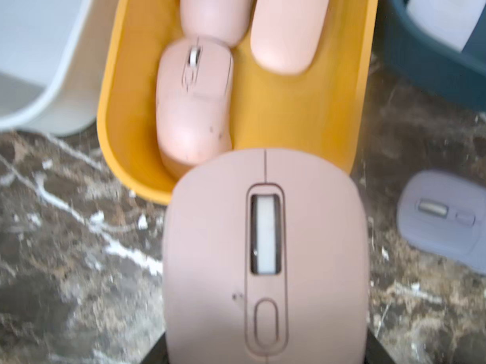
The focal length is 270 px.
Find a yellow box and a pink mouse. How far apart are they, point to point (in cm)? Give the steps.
Yellow box: pixel (111, 113), depth ≈ 17.3 cm
Pink mouse: pixel (265, 262), depth ≈ 7.0 cm
Gap across the image ≈ 11.9 cm
Depth gap = 17.3 - 7.0 = 10.3 cm
Distance = √(gap across the image² + depth gap²) = √(11.9² + 10.3²) = 15.7 cm
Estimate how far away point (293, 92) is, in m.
0.235
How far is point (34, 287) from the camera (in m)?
0.226
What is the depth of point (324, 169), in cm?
7.8
